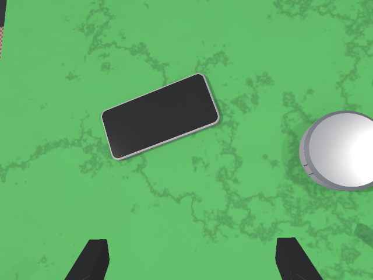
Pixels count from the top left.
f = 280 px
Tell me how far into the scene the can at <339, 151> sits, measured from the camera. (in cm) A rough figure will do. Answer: The depth is 30 cm.
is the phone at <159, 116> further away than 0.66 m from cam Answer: no
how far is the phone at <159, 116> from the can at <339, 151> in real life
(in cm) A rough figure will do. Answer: Just about 21 cm.
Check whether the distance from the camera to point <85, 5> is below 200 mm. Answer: no
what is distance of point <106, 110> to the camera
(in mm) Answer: Close to 380 mm.
